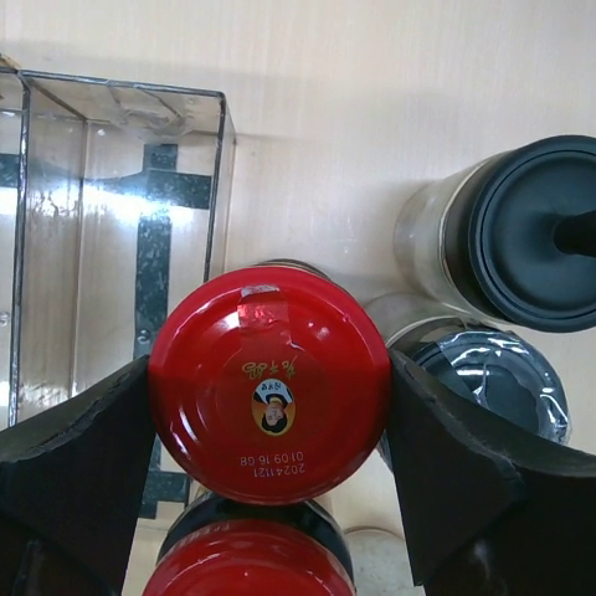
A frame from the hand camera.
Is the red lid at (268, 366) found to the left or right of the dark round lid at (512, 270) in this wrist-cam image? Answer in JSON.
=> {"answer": "left"}
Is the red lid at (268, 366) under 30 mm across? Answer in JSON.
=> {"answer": false}
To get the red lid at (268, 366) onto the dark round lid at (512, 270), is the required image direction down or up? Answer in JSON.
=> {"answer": "up"}
